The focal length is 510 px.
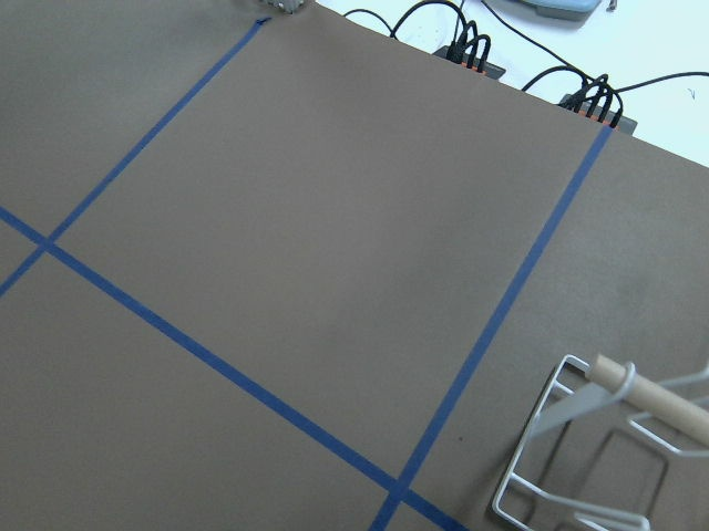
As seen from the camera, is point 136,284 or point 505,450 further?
point 136,284

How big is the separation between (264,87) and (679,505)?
53.2cm

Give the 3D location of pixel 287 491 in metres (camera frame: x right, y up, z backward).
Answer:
(-0.051, -0.171, -0.384)

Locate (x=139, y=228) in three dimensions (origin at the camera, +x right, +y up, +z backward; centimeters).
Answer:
(-20.8, 3.4, -49.2)

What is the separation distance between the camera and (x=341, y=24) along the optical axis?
1.961 ft

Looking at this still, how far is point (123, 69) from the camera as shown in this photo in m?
0.588

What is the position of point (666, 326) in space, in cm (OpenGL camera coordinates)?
(25.6, -5.2, -42.1)

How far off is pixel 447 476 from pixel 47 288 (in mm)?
387

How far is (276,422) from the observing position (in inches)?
16.00

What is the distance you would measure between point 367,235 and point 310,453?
7.71 inches

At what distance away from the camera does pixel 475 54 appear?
25.11 inches

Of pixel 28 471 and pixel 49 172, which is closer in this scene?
pixel 28 471

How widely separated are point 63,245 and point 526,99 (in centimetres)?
48.4

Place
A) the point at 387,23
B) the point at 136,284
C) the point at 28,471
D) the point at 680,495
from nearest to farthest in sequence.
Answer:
the point at 680,495, the point at 28,471, the point at 136,284, the point at 387,23

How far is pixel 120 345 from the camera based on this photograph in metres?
0.442

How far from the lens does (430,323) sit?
434 millimetres

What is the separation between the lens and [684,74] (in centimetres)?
66.4

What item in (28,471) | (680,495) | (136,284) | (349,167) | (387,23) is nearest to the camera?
(680,495)

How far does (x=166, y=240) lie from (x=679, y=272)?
1.514 feet

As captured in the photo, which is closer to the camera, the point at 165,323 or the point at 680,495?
the point at 680,495

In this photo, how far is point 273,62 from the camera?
578 mm

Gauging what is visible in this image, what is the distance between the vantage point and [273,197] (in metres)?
0.500

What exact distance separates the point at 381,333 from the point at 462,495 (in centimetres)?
13.7
